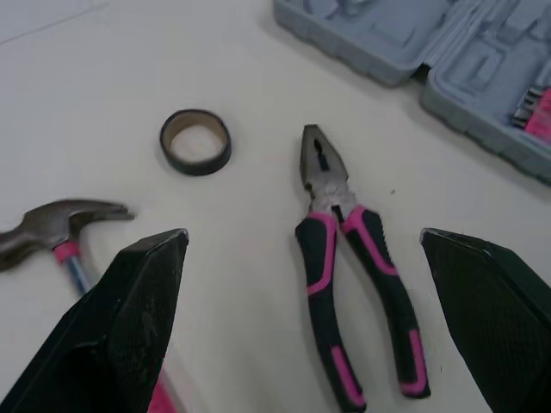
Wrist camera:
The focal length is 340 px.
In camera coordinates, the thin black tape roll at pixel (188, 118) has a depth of 216 mm.
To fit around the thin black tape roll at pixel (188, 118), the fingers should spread 42 mm.
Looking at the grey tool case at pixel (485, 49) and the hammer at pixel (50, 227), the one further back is the grey tool case.
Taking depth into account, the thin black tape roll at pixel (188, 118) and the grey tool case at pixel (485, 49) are 216 mm apart.
